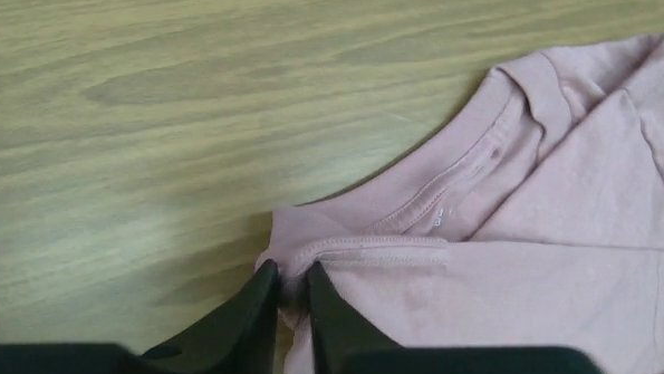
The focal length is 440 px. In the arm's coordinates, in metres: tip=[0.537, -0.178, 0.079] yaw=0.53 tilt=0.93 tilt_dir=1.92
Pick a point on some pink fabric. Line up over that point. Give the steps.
Pink fabric: at (513, 232)
Going straight down, the gripper lands at: (288, 270)
Error right in the picture ≈ 0.122 m
Error up in the picture ≈ 0.013 m
Picture right, in the arm's axes = (cos(yaw), sin(yaw)) = (cos(0.53), sin(0.53)) = (0.863, 0.506)
Picture up, in the arm's axes = (-sin(yaw), cos(yaw)) = (-0.506, 0.863)
Move = error right × picture right + error up × picture up = 0.122 × (0.863, 0.506) + 0.013 × (-0.506, 0.863) = (0.099, 0.073) m
Target = tip + move = (0.537, -0.178) + (0.099, 0.073) = (0.636, -0.105) m
Distance to move = √(0.099² + 0.073²) = 0.123 m
Lined up before moving (within 0.02 m)? 0.123 ≥ 0.02, so no
